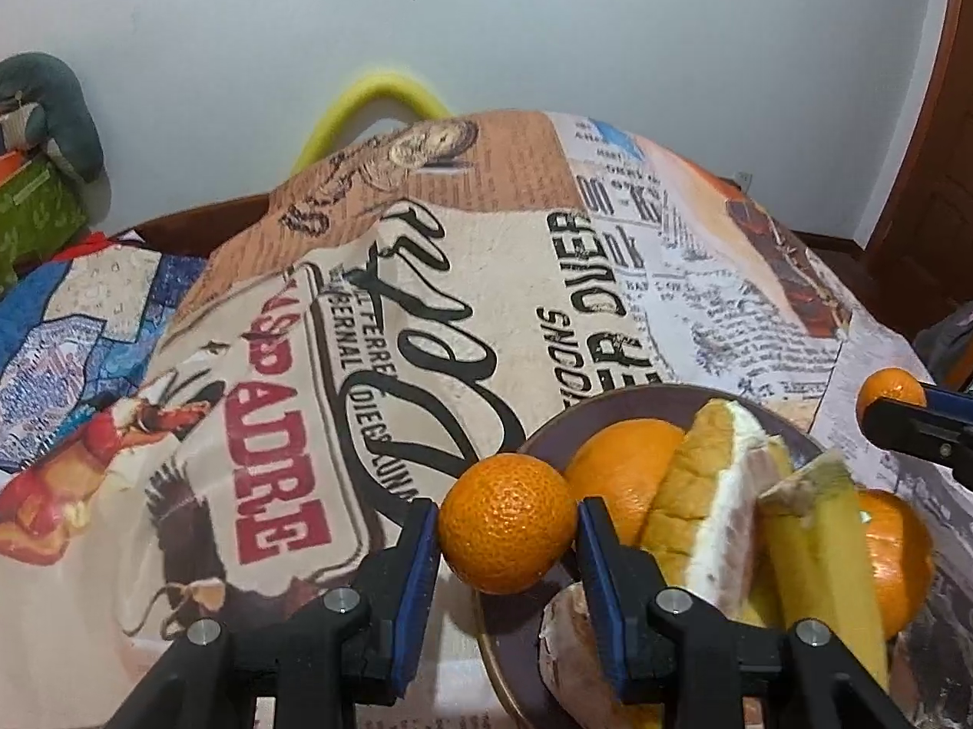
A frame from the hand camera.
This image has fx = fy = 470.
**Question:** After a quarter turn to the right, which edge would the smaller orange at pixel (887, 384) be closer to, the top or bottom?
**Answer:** bottom

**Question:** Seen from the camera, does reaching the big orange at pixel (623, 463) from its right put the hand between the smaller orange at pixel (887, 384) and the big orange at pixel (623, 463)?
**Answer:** yes

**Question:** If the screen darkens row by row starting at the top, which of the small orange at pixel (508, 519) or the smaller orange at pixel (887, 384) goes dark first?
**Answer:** the smaller orange

